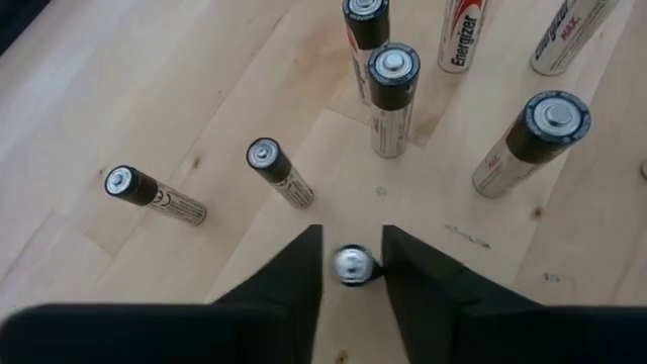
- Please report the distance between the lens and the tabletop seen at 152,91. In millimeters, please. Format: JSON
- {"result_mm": 172}
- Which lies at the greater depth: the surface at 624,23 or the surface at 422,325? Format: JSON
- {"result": "surface at 624,23"}
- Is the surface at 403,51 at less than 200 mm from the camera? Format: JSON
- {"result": true}
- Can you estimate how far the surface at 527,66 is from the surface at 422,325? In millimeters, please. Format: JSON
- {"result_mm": 121}
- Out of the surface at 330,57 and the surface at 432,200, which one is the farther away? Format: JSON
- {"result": "surface at 330,57"}
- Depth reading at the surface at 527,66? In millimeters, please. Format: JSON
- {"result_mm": 137}
